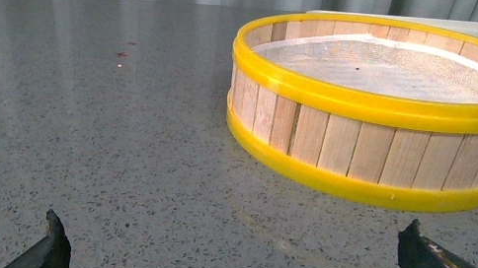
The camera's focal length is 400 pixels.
Does the end effector have to travel left to line up with the basket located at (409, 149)? Answer yes or no. no
Along the viewing direction, how far away is the basket? 211 mm
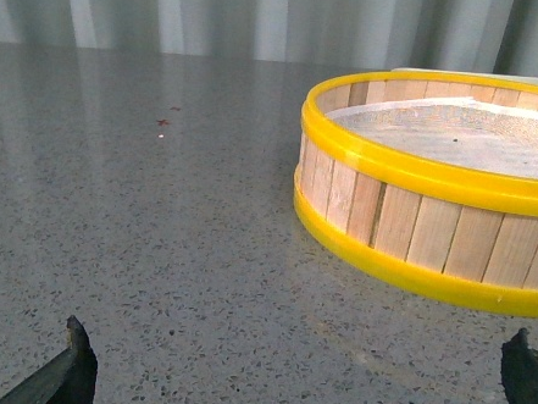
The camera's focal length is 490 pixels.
Does the end effector have to travel left to line up with the basket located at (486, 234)? Answer yes or no. no
Along the viewing direction, how far away is the basket? 213 mm
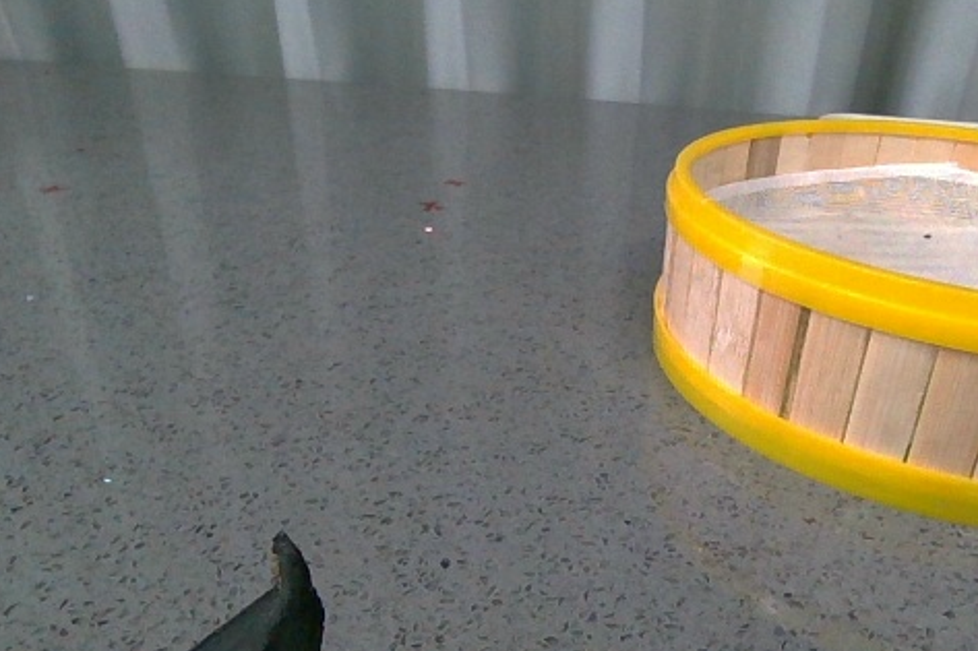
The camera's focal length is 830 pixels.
Does the end effector have to travel left to line up with the basket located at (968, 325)? Answer yes or no. no
Along the viewing direction, how far away is the basket? 203 mm
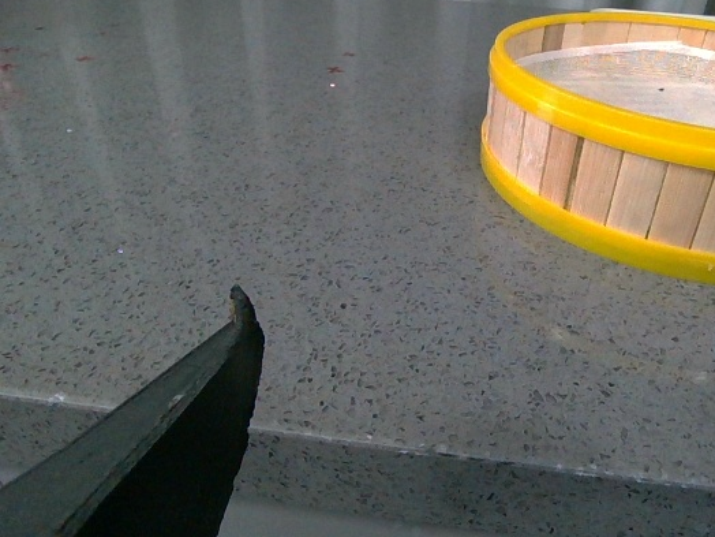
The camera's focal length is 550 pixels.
Does the end effector have to travel left to line up with the basket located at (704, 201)? Answer yes or no. no
Along the viewing direction, how far away is the basket? 213 mm
